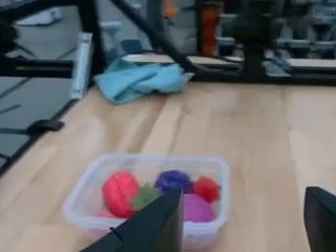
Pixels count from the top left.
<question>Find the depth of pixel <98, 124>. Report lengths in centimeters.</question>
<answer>Roughly 63.8 cm from the viewpoint.</answer>
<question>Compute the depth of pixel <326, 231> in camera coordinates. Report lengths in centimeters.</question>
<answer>Roughly 8.2 cm from the viewpoint.</answer>
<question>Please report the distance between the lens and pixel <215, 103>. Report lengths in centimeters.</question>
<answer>Close to 68.1 cm.</answer>
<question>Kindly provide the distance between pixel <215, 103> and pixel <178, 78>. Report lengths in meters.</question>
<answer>It comes to 0.096 m.</answer>
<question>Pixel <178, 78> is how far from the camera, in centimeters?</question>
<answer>About 71.3 cm.</answer>
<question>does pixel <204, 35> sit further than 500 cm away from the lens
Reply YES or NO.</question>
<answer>NO.</answer>
